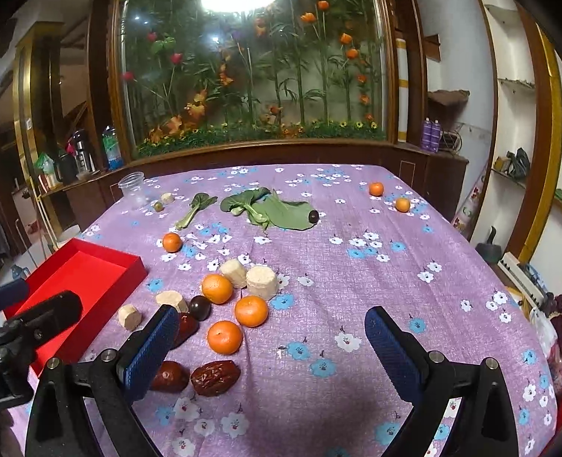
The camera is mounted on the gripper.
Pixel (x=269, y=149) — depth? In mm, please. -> 1311mm
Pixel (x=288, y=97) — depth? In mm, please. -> 1254mm
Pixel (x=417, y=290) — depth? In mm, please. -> 253mm
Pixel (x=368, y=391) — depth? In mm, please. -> 153mm
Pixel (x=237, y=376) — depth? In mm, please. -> 167mm
